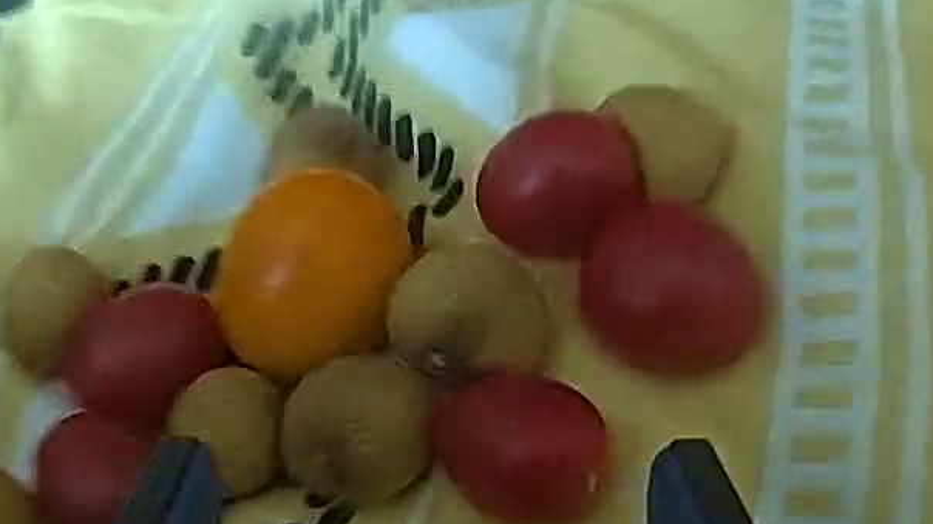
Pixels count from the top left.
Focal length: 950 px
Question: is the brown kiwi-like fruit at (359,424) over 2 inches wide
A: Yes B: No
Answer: B

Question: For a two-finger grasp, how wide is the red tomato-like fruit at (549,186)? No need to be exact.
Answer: 1 inch

